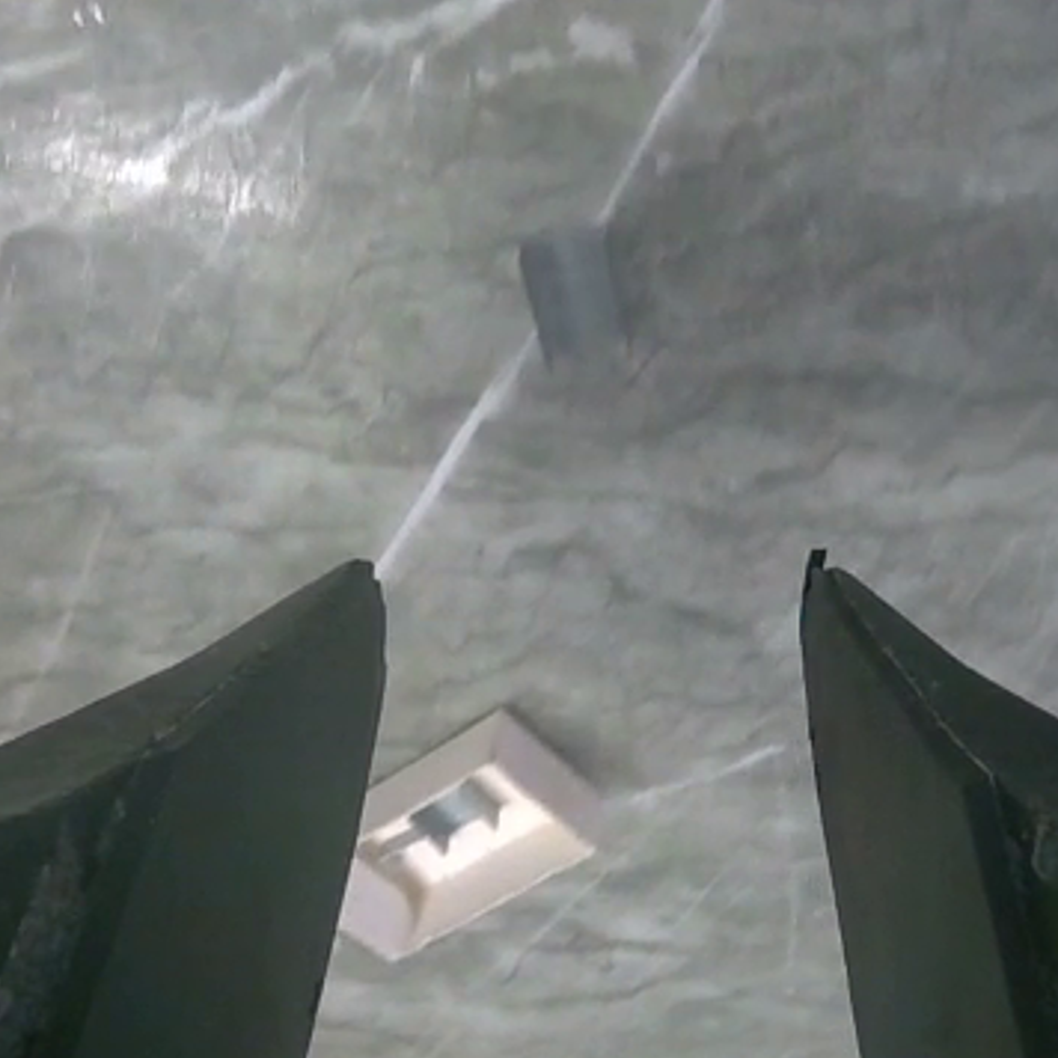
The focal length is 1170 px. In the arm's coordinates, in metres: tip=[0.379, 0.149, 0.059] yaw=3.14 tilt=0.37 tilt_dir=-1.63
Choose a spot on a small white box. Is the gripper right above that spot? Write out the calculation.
Small white box: pixel (485, 812)
Going straight down, the gripper lands at: (595, 435)
Offset right in the picture: about -0.022 m
Offset up in the picture: about -0.075 m
Picture right, in the arm's axes = (cos(yaw), sin(yaw)) = (cos(3.14), sin(3.14)) = (-1.000, 0.002)
Picture up, in the arm's axes = (-sin(yaw), cos(yaw)) = (-0.002, -1.000)
Move = offset right * picture right + offset up * picture up = -0.022 * (-1.000, 0.002) + (-0.075) * (-0.002, -1.000) = (0.022, 0.075) m
Target = tip + move = (0.379, 0.149) + (0.022, 0.075) = (0.401, 0.224) m
Length of the move = sqrt(0.022^2 + 0.075^2) = 0.078 m
Lined up (within 0.02 m)? 0.078 >= 0.02, so no
